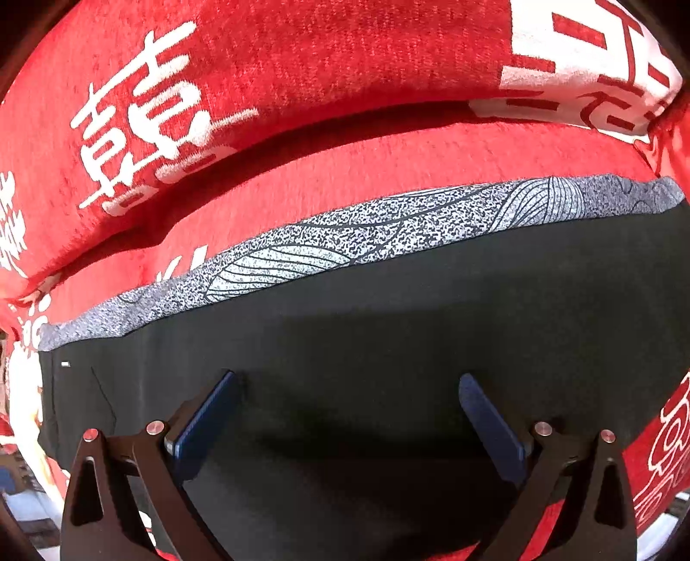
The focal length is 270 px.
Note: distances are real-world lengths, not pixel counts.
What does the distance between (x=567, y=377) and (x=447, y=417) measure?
0.07 meters

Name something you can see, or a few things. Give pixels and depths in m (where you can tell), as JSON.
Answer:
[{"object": "pants", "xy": [388, 345], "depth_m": 0.116}, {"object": "bolster", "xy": [301, 56]}, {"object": "printed bedspread", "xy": [388, 172], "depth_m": 0.172}]

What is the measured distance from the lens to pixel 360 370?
116 millimetres

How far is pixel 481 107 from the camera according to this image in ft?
0.60

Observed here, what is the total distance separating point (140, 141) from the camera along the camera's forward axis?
0.435ft

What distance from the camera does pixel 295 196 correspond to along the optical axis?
7.19 inches

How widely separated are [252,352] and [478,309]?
11.4 cm

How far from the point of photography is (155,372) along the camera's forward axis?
0.15 meters

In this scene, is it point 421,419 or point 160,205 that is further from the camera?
point 160,205

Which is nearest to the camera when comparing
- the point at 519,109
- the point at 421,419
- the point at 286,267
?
the point at 421,419

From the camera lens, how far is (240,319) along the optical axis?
0.14 m

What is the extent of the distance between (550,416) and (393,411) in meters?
0.08

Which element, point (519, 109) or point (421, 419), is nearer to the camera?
point (421, 419)

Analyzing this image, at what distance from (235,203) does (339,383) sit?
164mm

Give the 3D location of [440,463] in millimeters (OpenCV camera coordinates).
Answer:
(38, 72, 88)

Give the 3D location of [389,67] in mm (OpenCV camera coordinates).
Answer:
(27, -144, 126)

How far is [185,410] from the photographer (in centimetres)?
7.6

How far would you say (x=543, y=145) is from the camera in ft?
0.52
